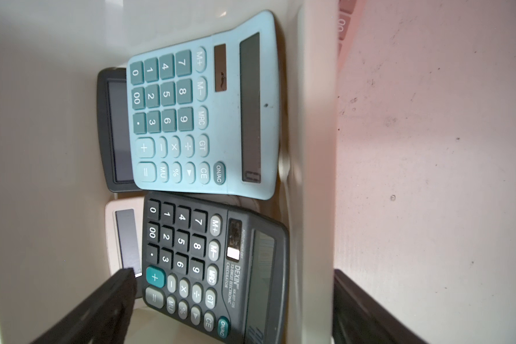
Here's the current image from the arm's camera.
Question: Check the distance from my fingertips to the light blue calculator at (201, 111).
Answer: around 11.6 centimetres

